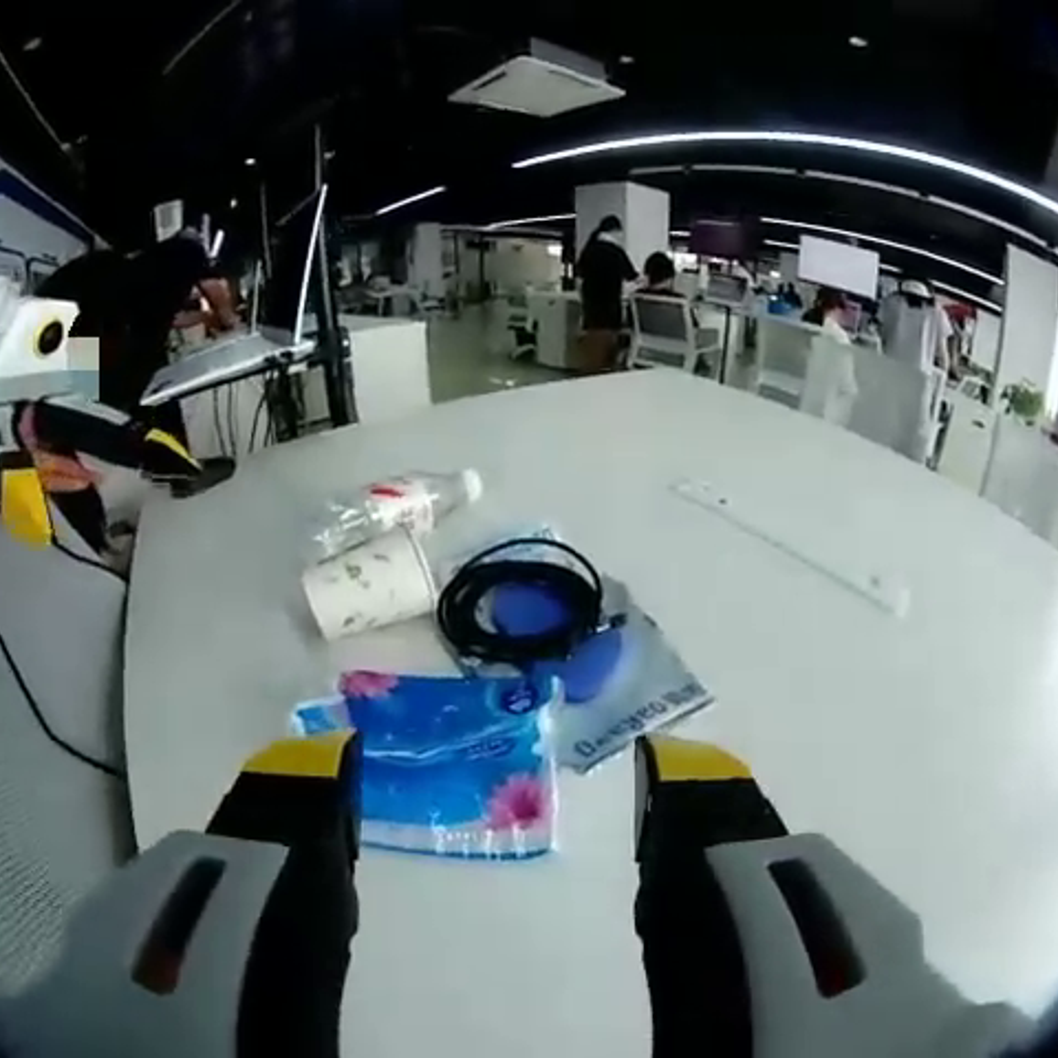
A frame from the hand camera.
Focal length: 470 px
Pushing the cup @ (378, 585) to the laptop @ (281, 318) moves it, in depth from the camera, farther
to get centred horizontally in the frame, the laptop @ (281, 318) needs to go right.
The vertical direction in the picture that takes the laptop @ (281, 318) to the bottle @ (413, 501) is down.
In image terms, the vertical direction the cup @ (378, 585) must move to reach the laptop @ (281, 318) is up.
